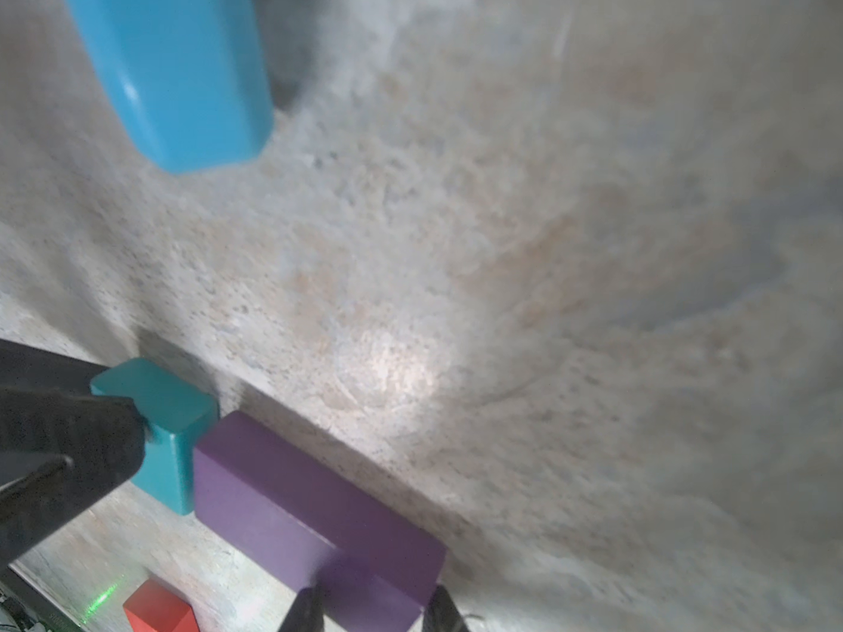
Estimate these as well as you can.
> how far do I still have to push forward to be even with the red block @ column 159, row 615
(Unit: centimetres) No need to be exact.
6 cm
> To aim at the placed purple rectangle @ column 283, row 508, where should the TCP go, across and up or down? (Unit: centimetres) No need to be exact.
2 cm to the left, 2 cm up
> Up or down in the image to point at the teal block @ column 179, row 411?
Up
> How much lateral travel brings the tool tip in line with the red block @ column 159, row 615? (Unit: centimetres) No need to be exact.
10 cm to the left
> From the camera's perspective on the wrist, up or down to point at the red block @ column 159, row 615?
Down
